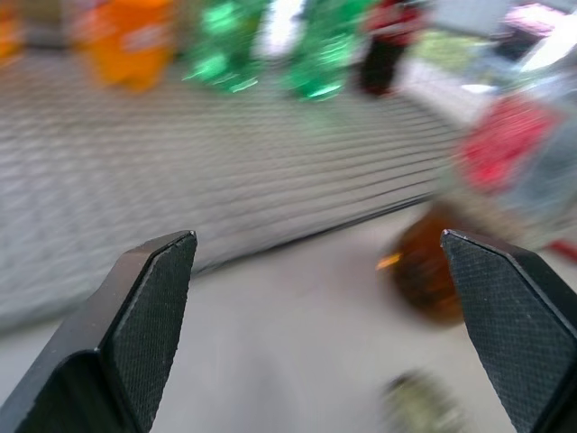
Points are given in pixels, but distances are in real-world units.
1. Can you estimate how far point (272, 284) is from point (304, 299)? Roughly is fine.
16 millimetres
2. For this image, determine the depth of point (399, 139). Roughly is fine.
362 millimetres
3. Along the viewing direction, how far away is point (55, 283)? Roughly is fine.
136 millimetres
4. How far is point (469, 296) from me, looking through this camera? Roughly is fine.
88 millimetres
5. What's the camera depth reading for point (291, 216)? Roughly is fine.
212 millimetres
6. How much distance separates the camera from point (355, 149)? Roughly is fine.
313 millimetres
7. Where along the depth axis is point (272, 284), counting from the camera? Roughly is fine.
168 millimetres
